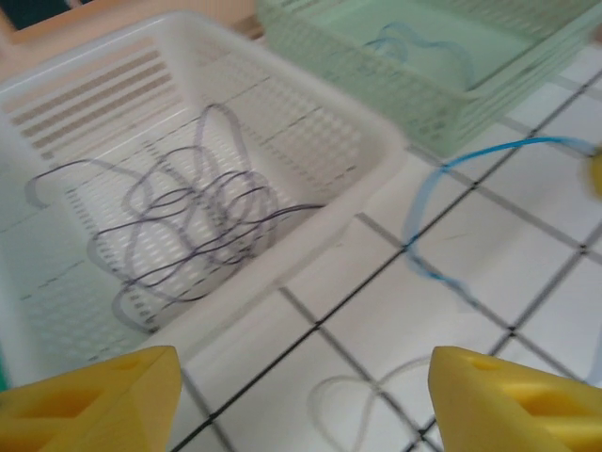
The surface at [382, 93] and the surface at [145, 370]: which one is nearer to the camera?
the surface at [145, 370]
In this image, is the surface at [419, 117] over 20cm away from the camera?
yes
distance camera the surface at [574, 199]
Use centimeters.
32.7cm
closest to cam between the surface at [335, 245] and the surface at [493, 43]?
the surface at [335, 245]
At what distance from the camera does the surface at [229, 196] appear? Use centimeters.
37.2cm
